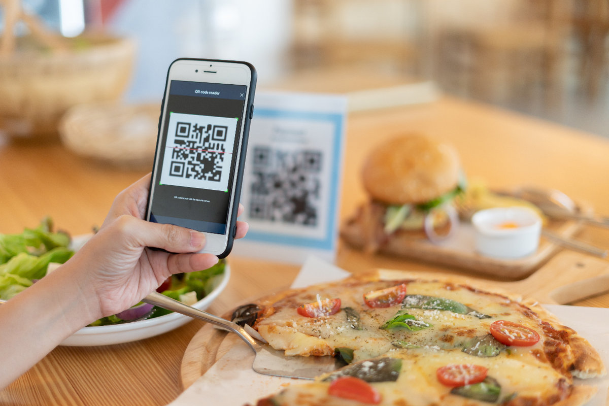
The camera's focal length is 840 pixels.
Report the depth value at the black phone case seen at <243, 147>.
[a] 26 inches
[b] 17 inches
Answer: a
width of the white smartphone seen at <202, 148>?
[a] 11 inches
[b] 5 inches
[c] 3 inches
[d] 1 inch
Answer: c
I'd like the real length of the black phone case seen at <243, 147>, please.
[a] 6 inches
[b] 13 inches
Answer: a
Any idea how wide the black phone case seen at <243, 147> is?
[a] 3 inches
[b] 6 inches
Answer: a
What's the grasp width for the burger seen at <407, 194>?
[a] 4 inches
[b] 20 inches
[c] 7 inches
[d] 12 inches
Answer: a
